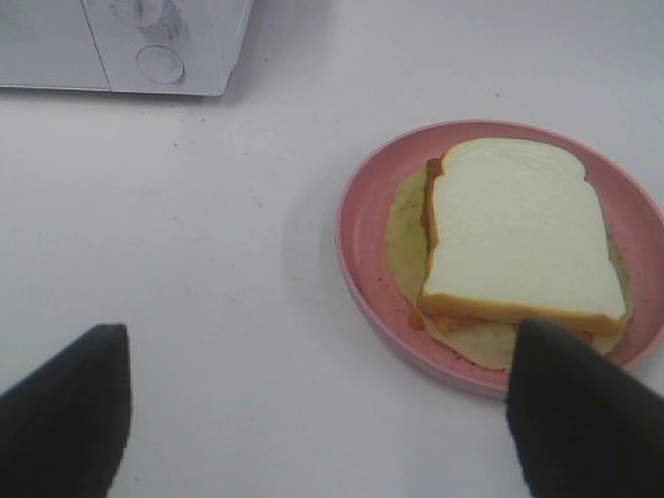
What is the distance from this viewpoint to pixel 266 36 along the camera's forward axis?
598 mm

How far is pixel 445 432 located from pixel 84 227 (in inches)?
10.90

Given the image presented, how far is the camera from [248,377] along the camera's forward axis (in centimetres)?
39.2

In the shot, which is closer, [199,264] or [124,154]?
[199,264]

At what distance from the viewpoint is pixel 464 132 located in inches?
18.96

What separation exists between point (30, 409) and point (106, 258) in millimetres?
375

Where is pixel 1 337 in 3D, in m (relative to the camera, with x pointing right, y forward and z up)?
(-0.202, 0.408, -0.054)

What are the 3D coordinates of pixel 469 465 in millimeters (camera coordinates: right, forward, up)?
(73, 363, -114)

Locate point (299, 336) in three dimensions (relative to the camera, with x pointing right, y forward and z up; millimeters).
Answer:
(-20, 408, -53)

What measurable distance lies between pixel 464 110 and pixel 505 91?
0.044 meters

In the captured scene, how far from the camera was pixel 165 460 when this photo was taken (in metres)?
0.364

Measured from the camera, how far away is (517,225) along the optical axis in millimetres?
401

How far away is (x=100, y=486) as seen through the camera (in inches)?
4.23

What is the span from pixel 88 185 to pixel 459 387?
29.9 centimetres

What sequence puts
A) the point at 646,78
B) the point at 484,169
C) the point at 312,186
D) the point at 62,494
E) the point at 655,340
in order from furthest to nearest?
the point at 646,78 → the point at 312,186 → the point at 484,169 → the point at 655,340 → the point at 62,494

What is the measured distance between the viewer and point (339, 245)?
16.59 inches

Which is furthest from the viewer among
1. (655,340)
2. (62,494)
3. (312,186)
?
(312,186)

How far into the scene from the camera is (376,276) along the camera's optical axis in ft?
1.401

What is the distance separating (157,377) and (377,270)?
150 mm

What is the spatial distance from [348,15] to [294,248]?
0.931ft

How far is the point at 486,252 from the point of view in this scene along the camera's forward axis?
390mm

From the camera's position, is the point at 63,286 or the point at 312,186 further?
the point at 312,186

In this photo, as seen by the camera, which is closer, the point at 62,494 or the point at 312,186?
the point at 62,494
